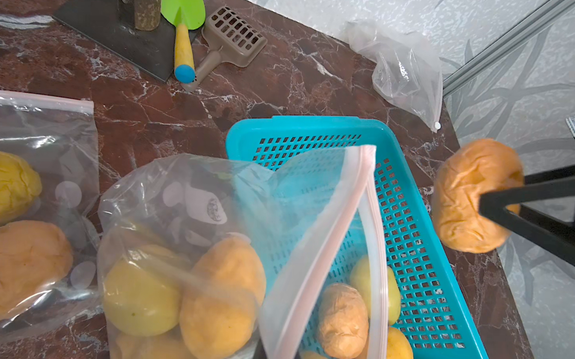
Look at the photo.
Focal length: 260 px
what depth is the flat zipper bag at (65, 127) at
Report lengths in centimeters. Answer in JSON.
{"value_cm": 27}

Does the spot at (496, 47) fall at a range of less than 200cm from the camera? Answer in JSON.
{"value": true}

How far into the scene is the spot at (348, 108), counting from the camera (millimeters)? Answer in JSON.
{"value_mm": 551}

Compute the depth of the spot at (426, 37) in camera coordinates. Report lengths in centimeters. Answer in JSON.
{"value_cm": 70}

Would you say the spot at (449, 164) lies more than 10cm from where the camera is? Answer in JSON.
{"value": true}

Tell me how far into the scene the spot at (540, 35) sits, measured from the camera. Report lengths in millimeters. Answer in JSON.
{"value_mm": 676}

